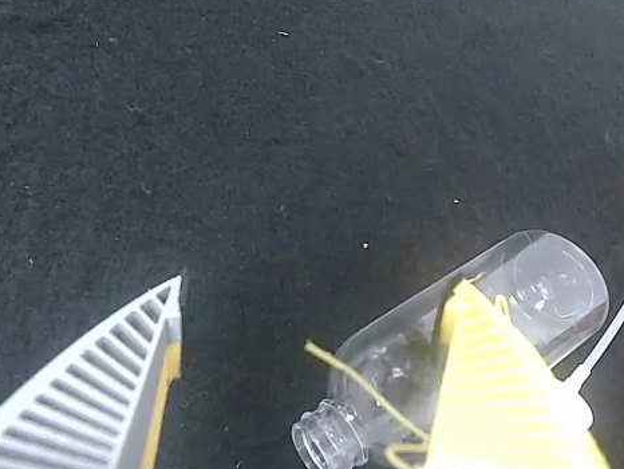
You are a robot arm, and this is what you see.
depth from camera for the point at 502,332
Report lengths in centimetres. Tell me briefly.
Somewhere near 12.4 cm.

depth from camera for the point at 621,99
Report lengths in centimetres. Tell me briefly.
Somewhere near 29.7 cm.

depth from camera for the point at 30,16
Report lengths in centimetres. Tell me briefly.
Somewhere near 20.6 cm.

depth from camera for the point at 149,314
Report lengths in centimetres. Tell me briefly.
Somewhere near 12.6 cm.

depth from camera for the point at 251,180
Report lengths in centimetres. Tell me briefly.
Somewhere near 21.3 cm.

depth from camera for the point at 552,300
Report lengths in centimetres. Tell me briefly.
Somewhere near 19.1 cm.

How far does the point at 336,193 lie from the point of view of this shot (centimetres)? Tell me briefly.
Close to 22.4 cm.

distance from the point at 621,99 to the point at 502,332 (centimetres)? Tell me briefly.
Around 22.0 cm, point to point.

